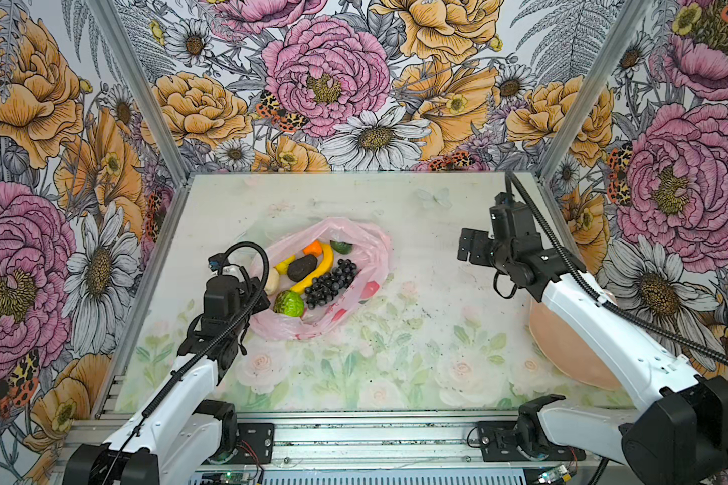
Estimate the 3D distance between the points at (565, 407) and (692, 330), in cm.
35.4
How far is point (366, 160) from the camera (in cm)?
124.6
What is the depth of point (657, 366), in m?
0.433
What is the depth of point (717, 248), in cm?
70.1
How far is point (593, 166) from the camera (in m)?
1.043
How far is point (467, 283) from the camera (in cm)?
99.6
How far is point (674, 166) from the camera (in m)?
0.786
